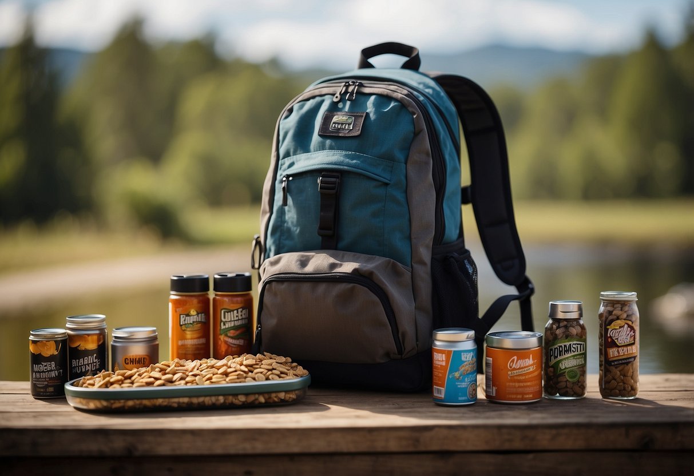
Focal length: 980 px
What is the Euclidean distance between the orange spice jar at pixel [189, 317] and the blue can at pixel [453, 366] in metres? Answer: About 0.38 m
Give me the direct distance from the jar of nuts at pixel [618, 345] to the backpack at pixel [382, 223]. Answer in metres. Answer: About 0.34 m
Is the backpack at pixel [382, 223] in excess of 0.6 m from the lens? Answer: Yes
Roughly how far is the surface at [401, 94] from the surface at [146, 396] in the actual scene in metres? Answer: About 0.51 m
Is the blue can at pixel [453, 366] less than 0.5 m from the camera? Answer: No
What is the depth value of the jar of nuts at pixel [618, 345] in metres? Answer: About 1.24 m
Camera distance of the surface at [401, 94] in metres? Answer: About 1.31 m
